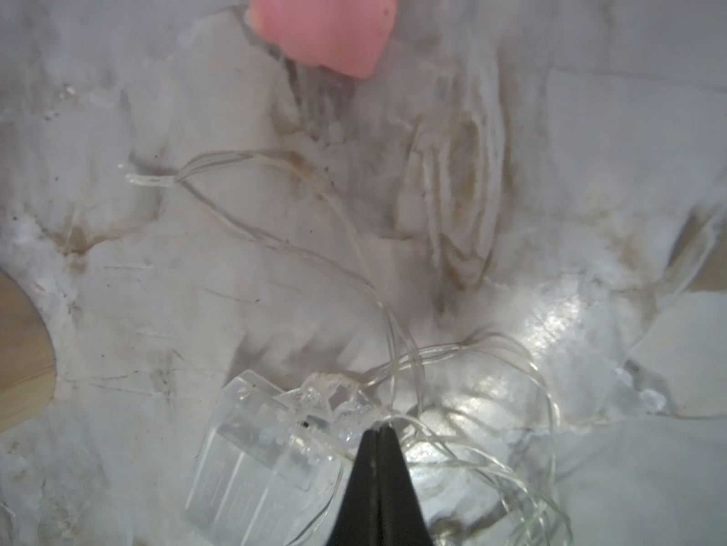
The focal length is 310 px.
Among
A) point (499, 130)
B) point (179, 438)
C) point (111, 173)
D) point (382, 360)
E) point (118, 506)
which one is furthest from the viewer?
point (118, 506)

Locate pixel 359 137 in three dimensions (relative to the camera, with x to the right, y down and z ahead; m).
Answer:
(-0.001, -0.046, 0.110)

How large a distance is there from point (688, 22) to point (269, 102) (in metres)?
0.130

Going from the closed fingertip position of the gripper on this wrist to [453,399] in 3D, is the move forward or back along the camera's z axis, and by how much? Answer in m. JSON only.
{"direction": "forward", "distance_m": 0.024}

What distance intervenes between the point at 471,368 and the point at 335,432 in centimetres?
6.7

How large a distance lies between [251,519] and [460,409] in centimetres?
10.7

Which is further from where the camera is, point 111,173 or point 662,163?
point 111,173

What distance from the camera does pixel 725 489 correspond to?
3.86 inches

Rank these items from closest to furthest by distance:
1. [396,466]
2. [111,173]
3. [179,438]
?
1. [396,466]
2. [111,173]
3. [179,438]

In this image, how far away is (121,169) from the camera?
0.470 feet

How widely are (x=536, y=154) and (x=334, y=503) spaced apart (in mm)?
164

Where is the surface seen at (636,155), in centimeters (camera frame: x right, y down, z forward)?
(8.2, -3.3, 8.7)

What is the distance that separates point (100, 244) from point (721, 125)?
242 millimetres

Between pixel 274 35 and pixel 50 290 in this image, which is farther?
pixel 50 290

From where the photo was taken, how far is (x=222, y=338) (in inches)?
5.77

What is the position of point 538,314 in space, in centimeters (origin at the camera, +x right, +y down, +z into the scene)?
(6.2, 1.3, 10.4)

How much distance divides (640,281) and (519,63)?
2.95 inches

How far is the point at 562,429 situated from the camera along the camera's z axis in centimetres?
11.0

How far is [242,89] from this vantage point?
0.119 m

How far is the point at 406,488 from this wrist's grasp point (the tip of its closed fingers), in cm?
2.7

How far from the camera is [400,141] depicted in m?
0.106

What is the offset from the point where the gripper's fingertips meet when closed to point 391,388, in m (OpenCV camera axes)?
(0.006, -0.006, 0.031)

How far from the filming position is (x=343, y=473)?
14.2 cm

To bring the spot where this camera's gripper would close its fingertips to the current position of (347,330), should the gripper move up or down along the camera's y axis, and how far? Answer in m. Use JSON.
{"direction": "up", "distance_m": 0.028}

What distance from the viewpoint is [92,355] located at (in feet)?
0.572

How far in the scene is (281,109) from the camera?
0.382ft

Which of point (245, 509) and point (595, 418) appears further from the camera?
point (245, 509)
